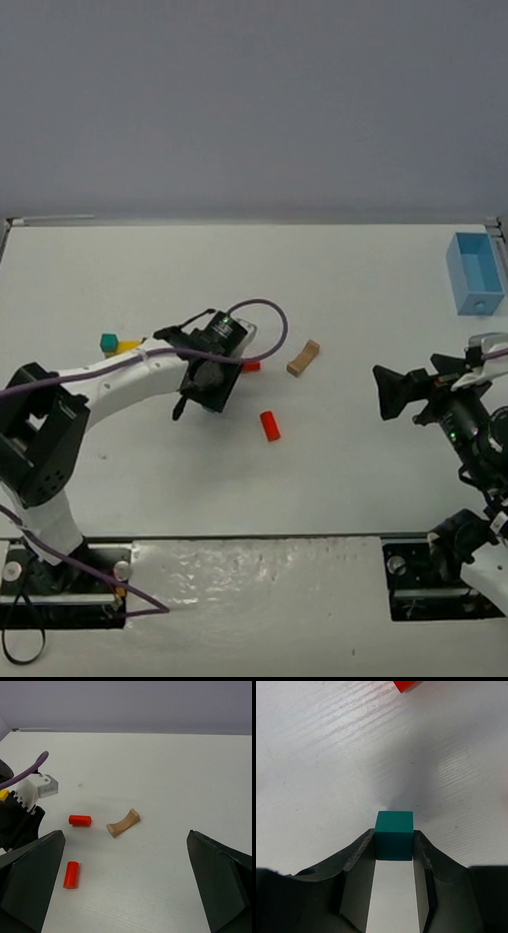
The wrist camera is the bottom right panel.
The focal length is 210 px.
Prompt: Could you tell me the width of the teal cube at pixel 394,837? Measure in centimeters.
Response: About 2.5 centimeters across.

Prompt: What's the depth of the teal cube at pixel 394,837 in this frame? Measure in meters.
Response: It's roughly 0.133 meters from the lens.

